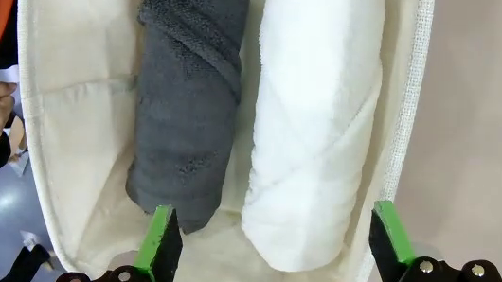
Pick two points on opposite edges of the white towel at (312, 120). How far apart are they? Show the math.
Actual size ≈ 7.2 cm
Edge pixels: (255, 115), (371, 127)
Size in the image = √((371 - 255)² + (127 - 115)²) = 117 px
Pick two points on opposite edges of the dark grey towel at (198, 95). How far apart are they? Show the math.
Actual size ≈ 7.3 cm
Edge pixels: (138, 90), (239, 99)
Size in the image = √((239 - 138)² + (99 - 90)²) = 101 px
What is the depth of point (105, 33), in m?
0.227
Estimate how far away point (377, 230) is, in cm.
12.6
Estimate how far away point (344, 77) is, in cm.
18.6
